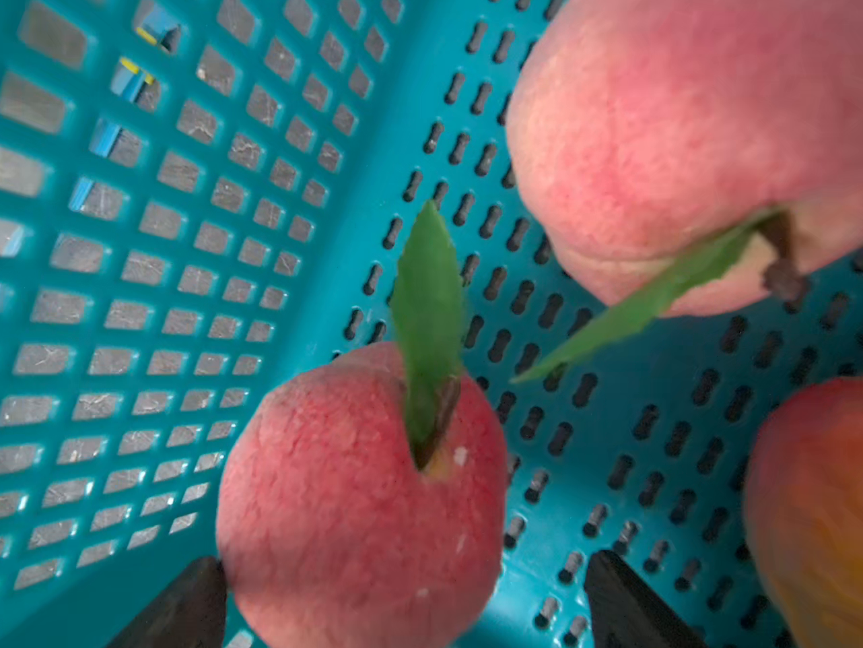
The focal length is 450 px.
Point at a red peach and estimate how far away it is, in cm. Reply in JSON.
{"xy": [361, 545], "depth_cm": 8.4}
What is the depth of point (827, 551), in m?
0.086
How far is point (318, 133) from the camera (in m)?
0.125
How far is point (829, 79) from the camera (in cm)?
6.1
